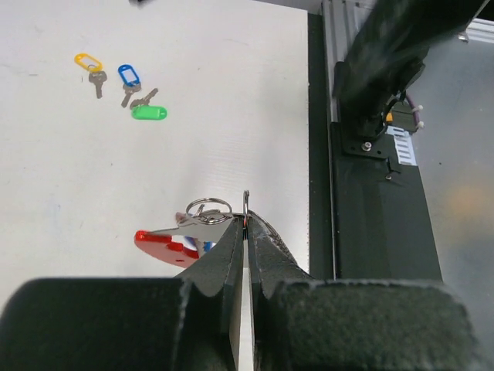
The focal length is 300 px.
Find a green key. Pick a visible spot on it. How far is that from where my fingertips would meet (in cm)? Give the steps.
Where the fingertips would meet: pixel (245, 225), depth ≈ 14.9 cm
Green key: pixel (141, 112), depth ≈ 42.6 cm
Forward = object depth - fingertip depth = 42.6 - 14.9 = 27.7 cm
Right of the fingertips ≈ -15.0 cm
Down from the fingertips ≈ -12.7 cm
Total distance = √(forward² + right² + down²) = √(27.7² + (-15.0)² + (-12.7)²) = 34.0 cm
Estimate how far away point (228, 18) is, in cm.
55.7
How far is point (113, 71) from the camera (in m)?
0.460
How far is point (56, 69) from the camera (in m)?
0.447
